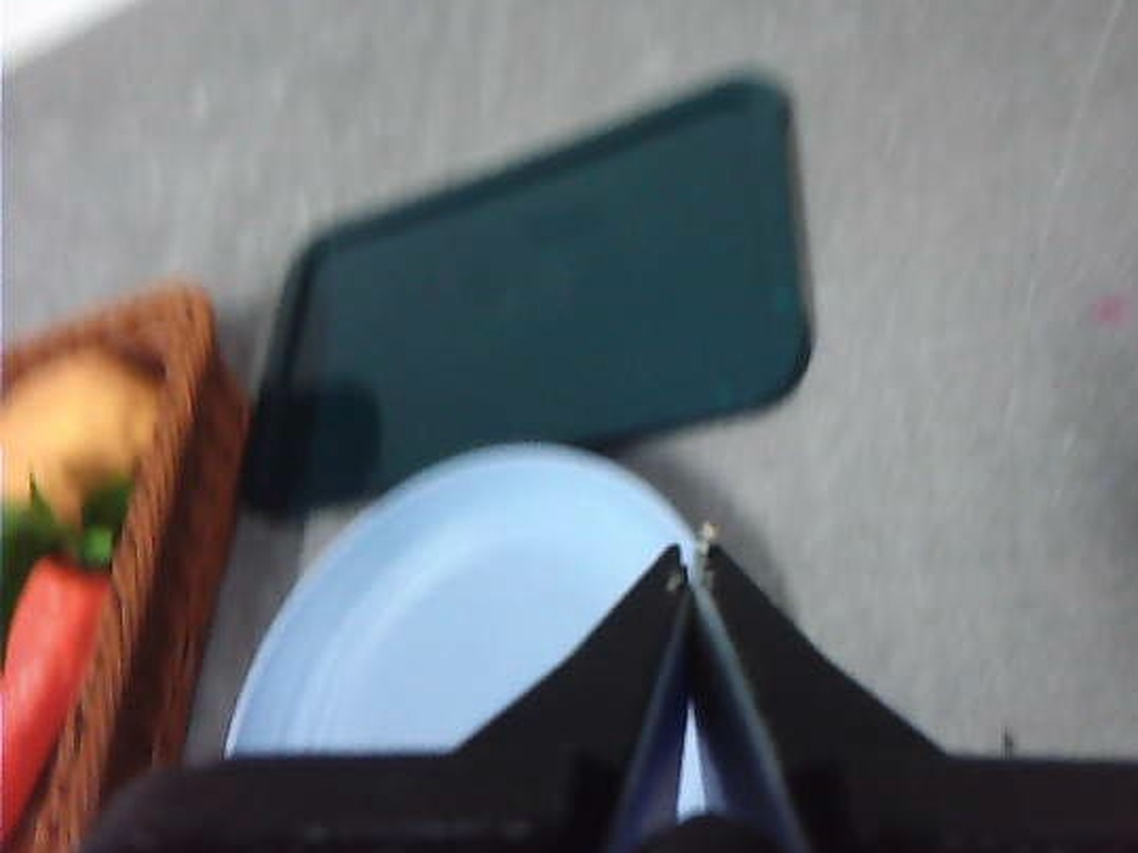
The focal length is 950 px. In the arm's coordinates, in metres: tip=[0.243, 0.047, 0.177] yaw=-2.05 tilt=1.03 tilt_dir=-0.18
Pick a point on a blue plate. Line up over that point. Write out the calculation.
Blue plate: at (457, 598)
Where the gripper would land: (966, 827)
Error right in the image ≈ -0.168 m
Error up in the image ≈ 0.084 m
Image right, in the arm's axes = (cos(yaw), sin(yaw)) = (cos(-2.05), sin(-2.05)) = (-0.461, -0.887)
Image up, in the arm's axes = (-sin(yaw), cos(yaw)) = (0.887, -0.461)
Move = error right · image right + error up · image up = -0.168 · (-0.461, -0.887) + 0.084 · (0.887, -0.461) = (0.152, 0.110) m
Goal = tip + move = (0.243, 0.047) + (0.152, 0.110) = (0.395, 0.157) m
Distance to move = √(0.152² + 0.110²) = 0.188 m
Already lined up (within 0.02 m)? 0.188 ≥ 0.02, so no
